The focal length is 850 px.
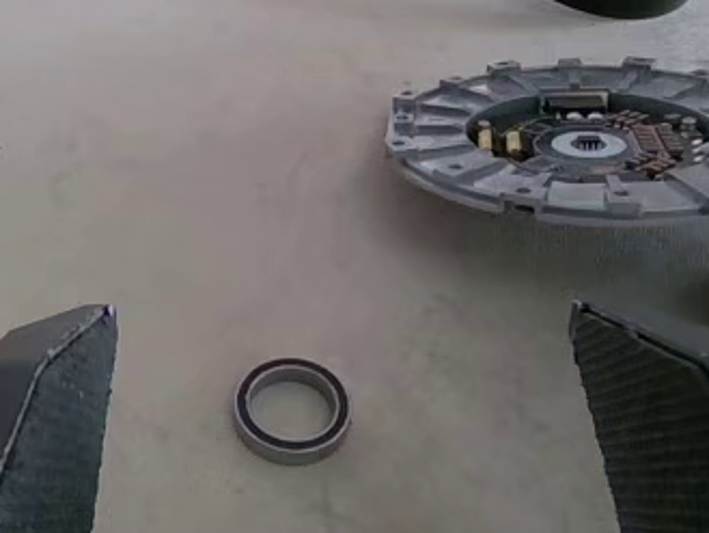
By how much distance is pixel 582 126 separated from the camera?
0.596 ft

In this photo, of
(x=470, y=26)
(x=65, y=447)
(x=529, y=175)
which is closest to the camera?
(x=65, y=447)

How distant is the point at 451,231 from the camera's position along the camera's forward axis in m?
0.170

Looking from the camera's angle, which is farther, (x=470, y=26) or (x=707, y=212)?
(x=470, y=26)

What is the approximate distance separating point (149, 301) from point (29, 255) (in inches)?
1.02

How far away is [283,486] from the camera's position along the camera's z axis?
0.406 ft

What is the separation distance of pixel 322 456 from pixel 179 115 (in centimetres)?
9.4

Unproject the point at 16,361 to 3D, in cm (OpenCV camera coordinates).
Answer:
(-3.1, 0.9, 7.4)

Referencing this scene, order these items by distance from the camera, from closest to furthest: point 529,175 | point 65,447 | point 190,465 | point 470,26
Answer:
point 65,447, point 190,465, point 529,175, point 470,26

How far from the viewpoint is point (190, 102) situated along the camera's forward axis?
0.193 meters

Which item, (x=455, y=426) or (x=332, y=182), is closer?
(x=455, y=426)

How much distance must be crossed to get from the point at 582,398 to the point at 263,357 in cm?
5.2

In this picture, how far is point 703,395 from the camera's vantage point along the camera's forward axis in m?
0.078

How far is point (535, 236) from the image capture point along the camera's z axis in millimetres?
171

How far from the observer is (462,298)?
6.18 inches

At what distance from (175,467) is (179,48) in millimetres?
121

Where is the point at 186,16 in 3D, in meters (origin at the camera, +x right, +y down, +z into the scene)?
(-0.045, -0.066, 0.221)

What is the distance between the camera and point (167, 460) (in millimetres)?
125

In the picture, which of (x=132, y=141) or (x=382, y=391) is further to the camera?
(x=132, y=141)

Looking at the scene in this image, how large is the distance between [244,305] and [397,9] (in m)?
0.119

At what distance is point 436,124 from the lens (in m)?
0.174

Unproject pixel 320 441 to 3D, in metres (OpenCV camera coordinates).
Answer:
(-0.005, 0.026, 0.127)

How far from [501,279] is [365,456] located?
0.160ft
